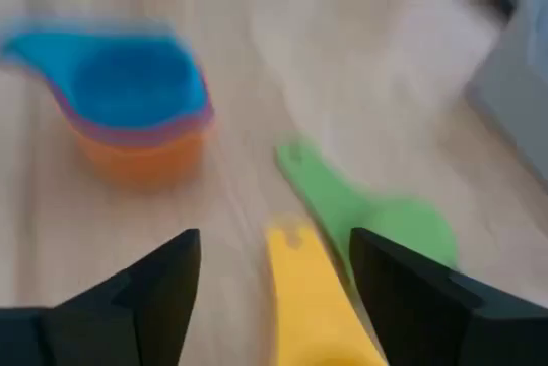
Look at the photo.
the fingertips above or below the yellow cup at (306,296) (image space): above
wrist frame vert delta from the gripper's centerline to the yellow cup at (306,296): 49mm down
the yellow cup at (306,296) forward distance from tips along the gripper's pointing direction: 32mm
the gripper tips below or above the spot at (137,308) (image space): above
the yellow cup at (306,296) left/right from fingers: 20mm to the right
